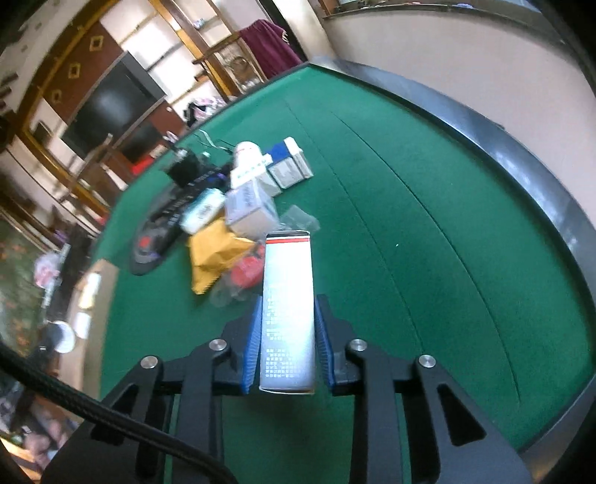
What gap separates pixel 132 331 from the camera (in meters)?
0.237

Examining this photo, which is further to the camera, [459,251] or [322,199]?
[322,199]

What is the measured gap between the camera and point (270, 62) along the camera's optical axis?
890 mm

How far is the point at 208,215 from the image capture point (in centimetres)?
22.0

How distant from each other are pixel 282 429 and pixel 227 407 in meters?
0.049

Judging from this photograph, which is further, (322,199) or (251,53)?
(251,53)

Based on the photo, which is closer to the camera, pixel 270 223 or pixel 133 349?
pixel 270 223

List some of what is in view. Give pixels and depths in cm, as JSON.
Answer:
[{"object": "silver carton", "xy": [288, 309], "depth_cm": 11.6}, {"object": "black block", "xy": [184, 168], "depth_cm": 31.1}, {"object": "yellow pouch", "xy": [212, 253], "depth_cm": 18.6}]

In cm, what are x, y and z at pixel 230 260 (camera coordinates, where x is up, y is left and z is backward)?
(-1.2, 4.8, -18.8)

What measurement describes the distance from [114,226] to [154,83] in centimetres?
179.0

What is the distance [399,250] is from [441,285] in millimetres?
39

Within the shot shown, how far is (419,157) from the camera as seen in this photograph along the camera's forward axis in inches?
6.98

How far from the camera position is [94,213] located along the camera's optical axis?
2197 millimetres

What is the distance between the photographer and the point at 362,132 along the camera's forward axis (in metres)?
0.232

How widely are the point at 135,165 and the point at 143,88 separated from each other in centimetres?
91.1

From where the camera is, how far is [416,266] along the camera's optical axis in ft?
0.440

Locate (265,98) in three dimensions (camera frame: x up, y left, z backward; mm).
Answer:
(351, 52, -465)

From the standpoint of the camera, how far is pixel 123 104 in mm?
1426
